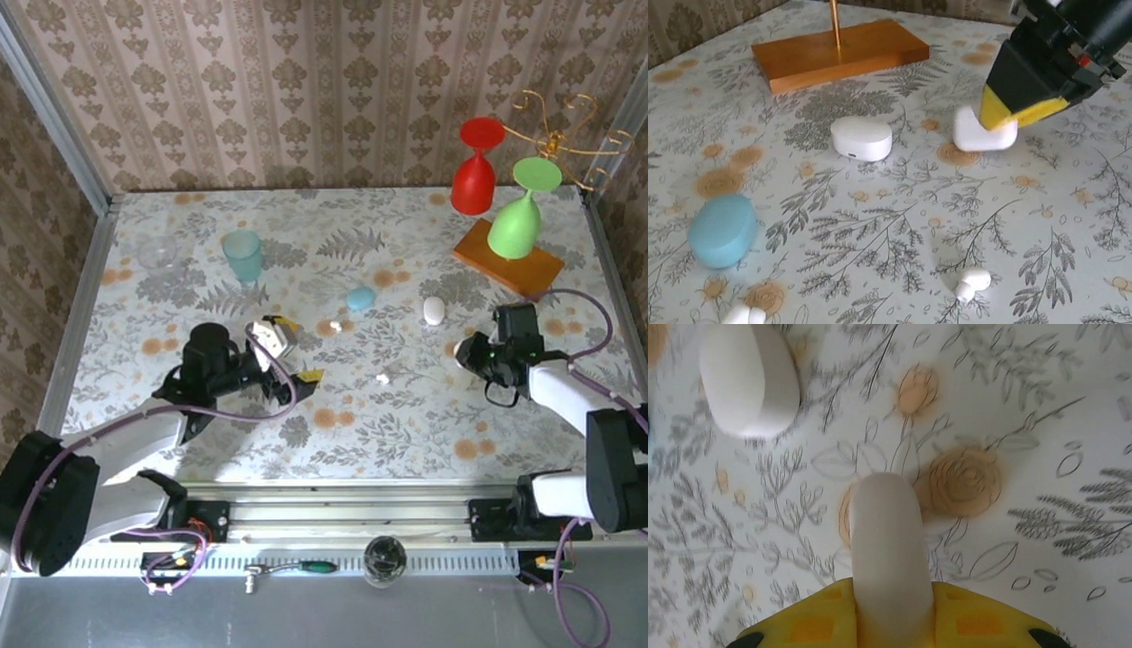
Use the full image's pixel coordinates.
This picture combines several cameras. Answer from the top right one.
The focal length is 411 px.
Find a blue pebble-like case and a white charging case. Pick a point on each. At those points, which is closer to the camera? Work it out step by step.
Blue pebble-like case: at (724, 230), depth ≈ 28.9 cm
White charging case: at (984, 130), depth ≈ 36.6 cm
Compare the depths: 28.9 < 36.6
Answer: blue pebble-like case
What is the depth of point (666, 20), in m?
0.579
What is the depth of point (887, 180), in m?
0.361
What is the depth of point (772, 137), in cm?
42.0
